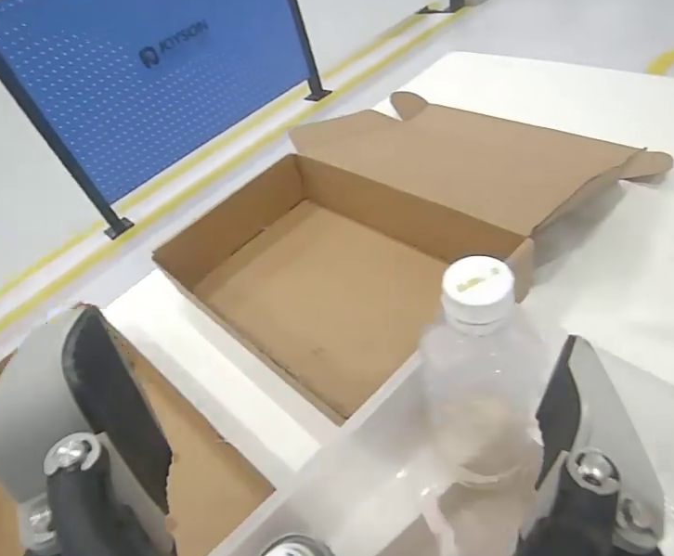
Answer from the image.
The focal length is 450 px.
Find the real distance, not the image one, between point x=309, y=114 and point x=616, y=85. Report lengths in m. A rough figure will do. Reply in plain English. The distance from point x=309, y=114 to point x=616, y=85 is 2.2 meters.
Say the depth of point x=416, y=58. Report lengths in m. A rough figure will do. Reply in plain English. From the viewpoint of this photo, point x=416, y=58 is 2.8 meters away.
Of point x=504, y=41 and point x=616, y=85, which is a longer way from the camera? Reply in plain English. Out of point x=504, y=41 and point x=616, y=85, the one further from the camera is point x=504, y=41.
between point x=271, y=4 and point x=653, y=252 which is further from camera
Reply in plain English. Checking point x=271, y=4 against point x=653, y=252, the farther from the camera turns out to be point x=271, y=4.
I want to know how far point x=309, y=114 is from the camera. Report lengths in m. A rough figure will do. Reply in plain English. Looking through the camera, point x=309, y=114 is about 2.7 meters away.
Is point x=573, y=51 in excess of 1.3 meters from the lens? yes
